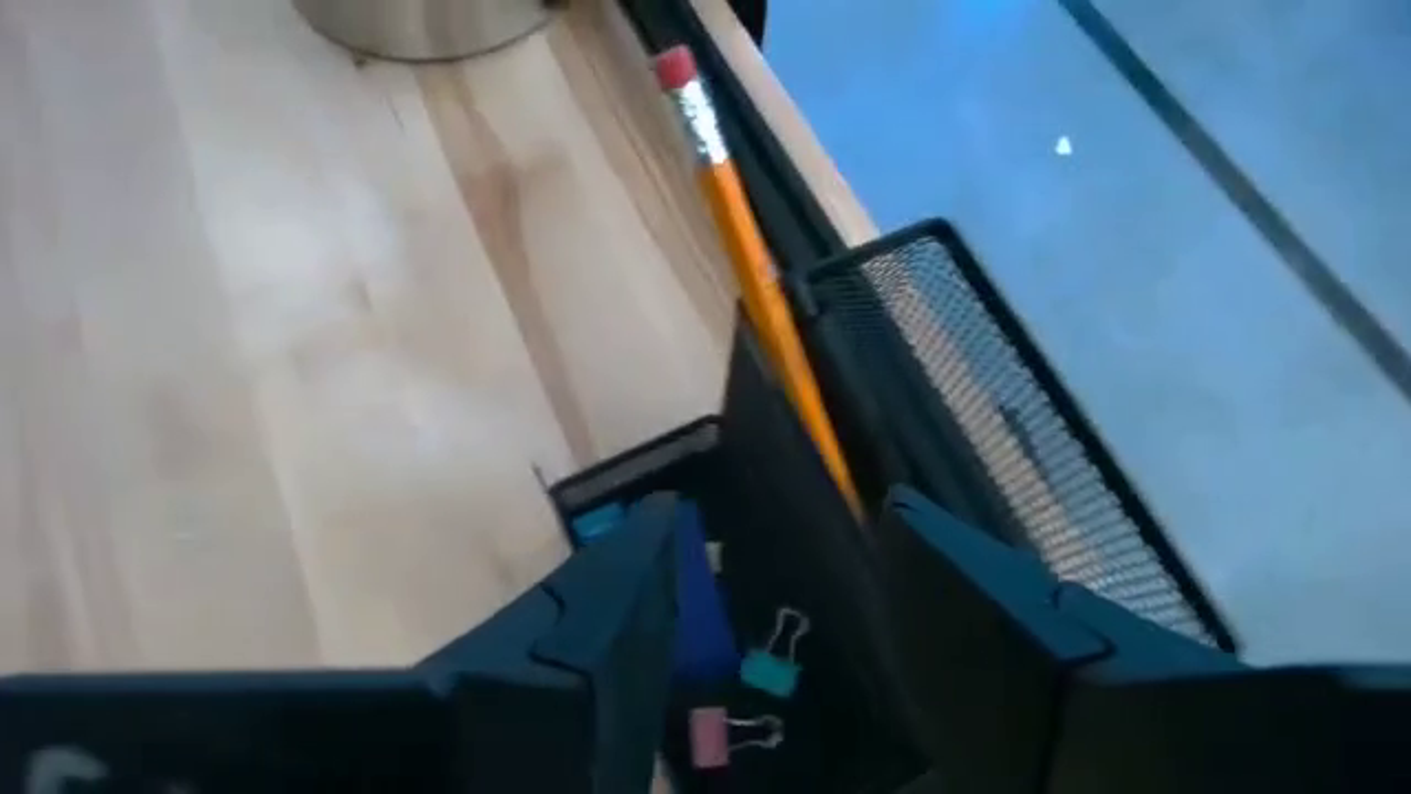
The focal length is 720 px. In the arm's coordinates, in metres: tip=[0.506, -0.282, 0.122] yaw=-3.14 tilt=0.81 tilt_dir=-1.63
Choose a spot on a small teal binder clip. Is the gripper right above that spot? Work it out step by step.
Small teal binder clip: at (772, 669)
Going straight down, the gripper lands at: (735, 622)
Error right in the picture ≈ 0.010 m
Error up in the picture ≈ -0.013 m
Picture right, in the arm's axes = (cos(yaw), sin(yaw)) = (cos(-3.14), sin(-3.14)) = (-1.000, -0.002)
Picture up, in the arm's axes = (-sin(yaw), cos(yaw)) = (0.002, -1.000)
Move = error right · picture right + error up · picture up = 0.010 · (-1.000, -0.002) + (-0.013) · (0.002, -1.000) = (-0.010, 0.013) m
Goal = tip + move = (0.506, -0.282) + (-0.010, 0.013) = (0.496, -0.269) m
Length of the move = √((-0.010)² + 0.013²) = 0.016 m
Lined up (within 0.02 m)? 0.016 < 0.02, so yes
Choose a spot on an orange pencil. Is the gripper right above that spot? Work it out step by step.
Orange pencil: at (766, 307)
Going straight down, the gripper lands at: (735, 622)
Error right in the picture ≈ -0.001 m
Error up in the picture ≈ 0.047 m
Picture right, in the arm's axes = (cos(yaw), sin(yaw)) = (cos(-3.14), sin(-3.14)) = (-1.000, -0.002)
Picture up, in the arm's axes = (-sin(yaw), cos(yaw)) = (0.002, -1.000)
Move = error right · picture right + error up · picture up = -0.001 · (-1.000, -0.002) + 0.047 · (0.002, -1.000) = (0.001, -0.047) m
Goal = tip + move = (0.506, -0.282) + (0.001, -0.047) = (0.507, -0.329) m
Length of the move = √(0.001² + (-0.047)²) = 0.047 m
Lined up (within 0.02 m)? 0.047 ≥ 0.02, so no
